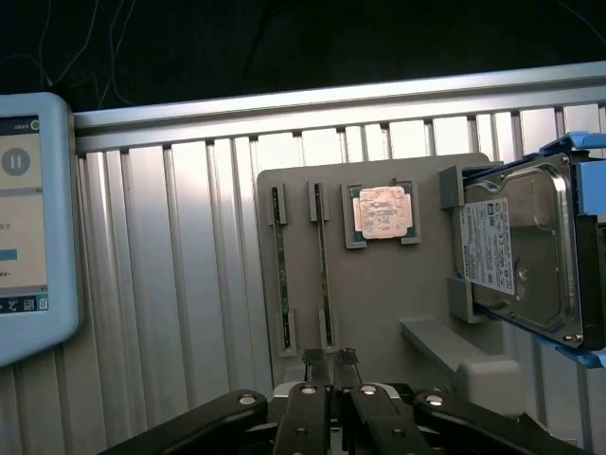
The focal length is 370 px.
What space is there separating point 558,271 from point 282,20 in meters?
1.201

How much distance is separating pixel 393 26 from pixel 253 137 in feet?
3.405

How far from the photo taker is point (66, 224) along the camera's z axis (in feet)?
1.012

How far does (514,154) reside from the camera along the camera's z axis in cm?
33.7

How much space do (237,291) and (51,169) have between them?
0.187 meters

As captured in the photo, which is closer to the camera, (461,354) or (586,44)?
(461,354)

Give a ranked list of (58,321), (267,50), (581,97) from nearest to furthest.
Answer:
1. (58,321)
2. (581,97)
3. (267,50)

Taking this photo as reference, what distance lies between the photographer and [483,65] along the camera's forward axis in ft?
3.804

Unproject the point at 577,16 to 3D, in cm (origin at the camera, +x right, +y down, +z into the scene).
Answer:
(87.9, -68.9, 118.1)

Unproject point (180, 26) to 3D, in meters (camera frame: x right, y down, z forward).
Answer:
(-0.387, -0.657, 1.178)

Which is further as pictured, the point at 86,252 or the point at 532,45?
the point at 532,45

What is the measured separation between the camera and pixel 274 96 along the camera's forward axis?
34.0cm

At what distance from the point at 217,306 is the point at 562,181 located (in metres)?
0.275

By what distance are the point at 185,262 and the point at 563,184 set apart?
28.8 centimetres

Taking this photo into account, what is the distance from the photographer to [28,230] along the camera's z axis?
0.309 metres

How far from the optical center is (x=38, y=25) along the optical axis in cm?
121.2

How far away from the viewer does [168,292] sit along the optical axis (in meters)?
0.339

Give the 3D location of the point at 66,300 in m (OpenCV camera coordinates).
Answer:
(-0.194, 0.057, 0.304)

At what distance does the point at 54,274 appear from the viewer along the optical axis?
0.305m

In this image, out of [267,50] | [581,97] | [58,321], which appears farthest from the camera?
[267,50]

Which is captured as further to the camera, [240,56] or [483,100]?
[240,56]

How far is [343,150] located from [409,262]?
0.117 meters

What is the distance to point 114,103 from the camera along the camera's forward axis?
118.5cm
